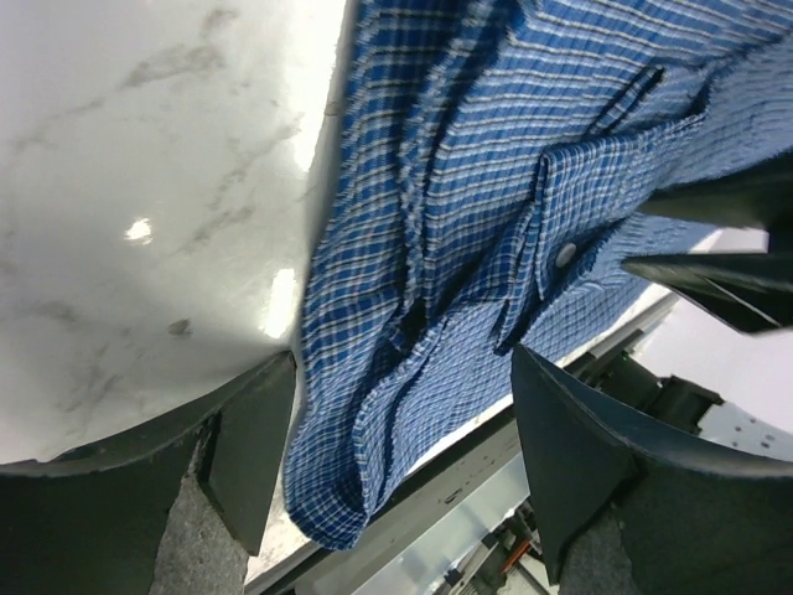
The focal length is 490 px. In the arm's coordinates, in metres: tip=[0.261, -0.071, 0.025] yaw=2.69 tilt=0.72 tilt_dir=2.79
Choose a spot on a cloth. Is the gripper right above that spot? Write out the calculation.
Cloth: pixel (513, 127)
Spot straight below the gripper: (365, 329)
Error right in the image ≈ 0.057 m
Error up in the image ≈ 0.052 m
Image right, in the arm's axes = (cos(yaw), sin(yaw)) = (cos(2.69), sin(2.69)) = (-0.900, 0.436)
Image up, in the arm's axes = (-sin(yaw), cos(yaw)) = (-0.436, -0.900)
Move = error right × image right + error up × image up = 0.057 × (-0.900, 0.436) + 0.052 × (-0.436, -0.900) = (-0.074, -0.022) m
Goal = tip + move = (0.261, -0.071) + (-0.074, -0.022) = (0.187, -0.093) m
Distance to move = √((-0.074)² + (-0.022)²) = 0.077 m
Lined up (within 0.02 m)? 0.077 ≥ 0.02, so no
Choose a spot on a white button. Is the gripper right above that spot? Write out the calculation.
White button: pixel (565, 254)
Spot straight below the gripper: (365, 329)
Error right in the image ≈ 0.115 m
Error up in the image ≈ -0.032 m, ignoring height (the point only appears above the landing spot because of the viewpoint)
Image right, in the arm's axes = (cos(yaw), sin(yaw)) = (cos(2.69), sin(2.69)) = (-0.900, 0.436)
Image up, in the arm's axes = (-sin(yaw), cos(yaw)) = (-0.436, -0.900)
Move = error right × image right + error up × image up = 0.115 × (-0.900, 0.436) + (-0.032) × (-0.436, -0.900) = (-0.090, 0.079) m
Goal = tip + move = (0.261, -0.071) + (-0.090, 0.079) = (0.171, 0.008) m
Distance to move = √((-0.090)² + 0.079²) = 0.120 m
Lined up (within 0.02 m)? 0.120 ≥ 0.02, so no
